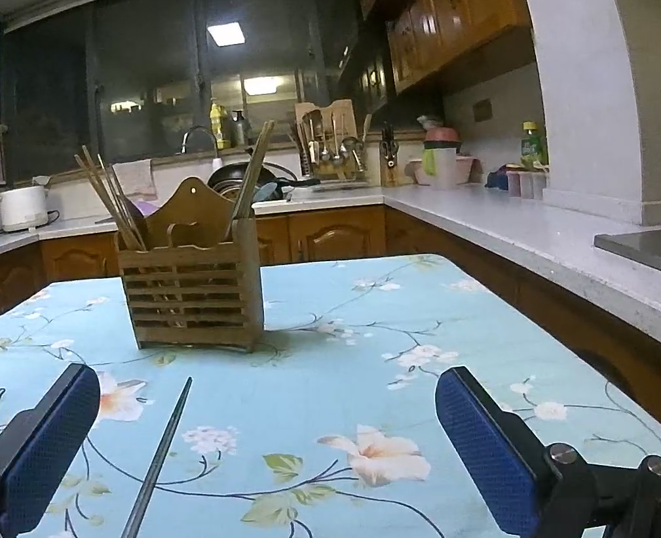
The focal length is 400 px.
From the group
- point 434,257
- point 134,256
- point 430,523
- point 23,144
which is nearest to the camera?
point 430,523

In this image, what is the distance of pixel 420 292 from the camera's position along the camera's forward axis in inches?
20.79

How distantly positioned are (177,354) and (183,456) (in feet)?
0.564

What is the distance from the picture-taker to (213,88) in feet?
7.234

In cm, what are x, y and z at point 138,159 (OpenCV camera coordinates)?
(-113.0, -65.2, 214.1)

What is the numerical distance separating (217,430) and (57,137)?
2574 millimetres

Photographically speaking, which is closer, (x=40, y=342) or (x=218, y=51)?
(x=40, y=342)

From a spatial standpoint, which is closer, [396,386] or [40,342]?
[396,386]

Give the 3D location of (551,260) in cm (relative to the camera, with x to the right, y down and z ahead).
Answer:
(27.0, -0.7, 43.7)

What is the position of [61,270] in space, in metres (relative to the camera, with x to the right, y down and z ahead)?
(-1.143, 0.019, 1.447)

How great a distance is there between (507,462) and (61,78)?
2845mm

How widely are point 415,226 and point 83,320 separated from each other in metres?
0.828

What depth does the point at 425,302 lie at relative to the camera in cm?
49.4

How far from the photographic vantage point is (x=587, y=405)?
0.248 m

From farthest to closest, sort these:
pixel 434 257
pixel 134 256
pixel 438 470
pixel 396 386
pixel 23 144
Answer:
pixel 23 144, pixel 434 257, pixel 134 256, pixel 396 386, pixel 438 470

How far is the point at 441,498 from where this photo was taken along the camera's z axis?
192 millimetres

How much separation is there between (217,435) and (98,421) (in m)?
0.107

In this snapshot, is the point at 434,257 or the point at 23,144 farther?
the point at 23,144

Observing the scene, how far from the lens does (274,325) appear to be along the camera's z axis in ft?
1.489

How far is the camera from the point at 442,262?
66.1cm

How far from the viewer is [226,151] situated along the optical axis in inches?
80.09

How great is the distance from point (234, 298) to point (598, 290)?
377 mm

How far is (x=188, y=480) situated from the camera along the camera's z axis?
215 millimetres
